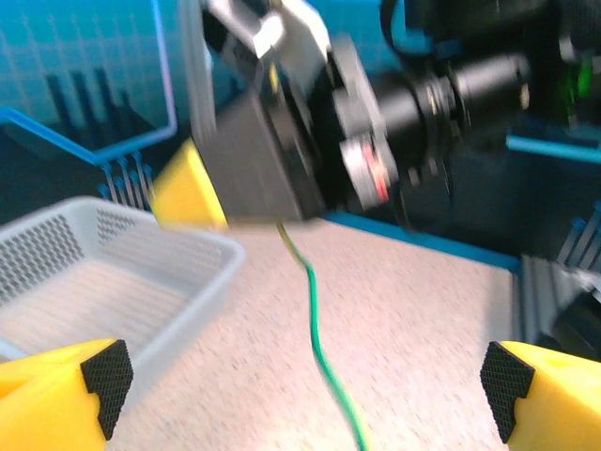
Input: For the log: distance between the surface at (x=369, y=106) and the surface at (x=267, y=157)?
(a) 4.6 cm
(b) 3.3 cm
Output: a
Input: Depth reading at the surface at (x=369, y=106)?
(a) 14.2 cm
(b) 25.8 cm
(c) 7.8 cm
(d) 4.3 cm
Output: a
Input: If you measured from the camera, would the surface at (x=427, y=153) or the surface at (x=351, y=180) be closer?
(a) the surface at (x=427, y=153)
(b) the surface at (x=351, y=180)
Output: b
